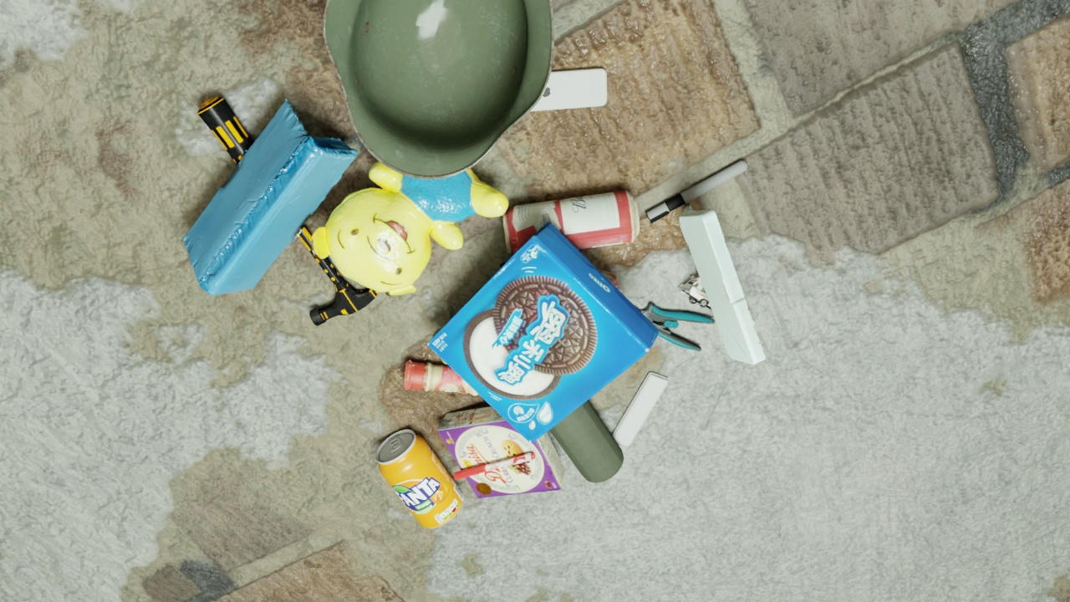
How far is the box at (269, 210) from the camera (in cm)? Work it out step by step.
Opposite edges: (331, 137), (209, 294)
Real span parallel to the image plane ≈ 23.6 cm
Span in pixels = √((331 − 209)² + (294 − 137)²) = 199 px
Focal length ≈ 770 px
Depth = focal length × real span ÷ span in pixels = 770 × 23.6 ÷ 199 = 91.3 cm
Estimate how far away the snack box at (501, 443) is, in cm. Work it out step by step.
Opposite edges: (448, 450), (556, 451)
Real span parallel to the image plane ≈ 16.0 cm
Span in pixels = √((556 − 448)² + (451 − 450)²) = 108 px
Depth = focal length × real span ÷ span in pixels = 770 × 16.0 ÷ 108 = 114.1 cm
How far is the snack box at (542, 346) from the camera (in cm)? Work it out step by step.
Opposite edges: (485, 401), (608, 278)
Real span parallel to the image plane ≈ 22.1 cm
Span in pixels = √((608 − 485)² + (401 − 278)²) = 174 px
Depth = focal length × real span ÷ span in pixels = 770 × 22.1 ÷ 174 = 97.8 cm
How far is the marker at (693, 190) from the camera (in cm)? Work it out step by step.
Opposite edges: (647, 217), (746, 162)
Real span parallel to the image plane ≈ 14.7 cm
Span in pixels = √((746 − 647)² + (217 − 162)²) = 113 px
Depth = focal length × real span ÷ span in pixels = 770 × 14.7 ÷ 113 = 100.2 cm
